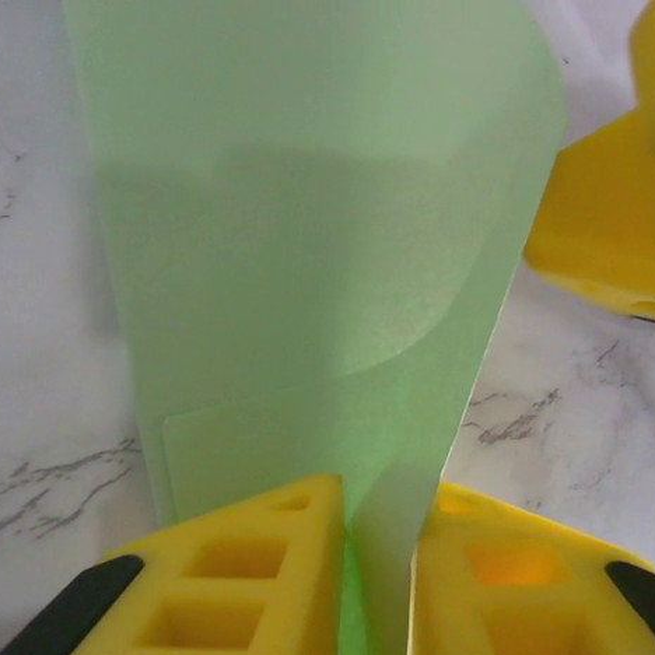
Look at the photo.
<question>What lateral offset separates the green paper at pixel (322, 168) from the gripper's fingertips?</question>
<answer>Best guess: 1 cm left.</answer>
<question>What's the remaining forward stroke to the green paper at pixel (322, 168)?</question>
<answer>5 cm more.</answer>
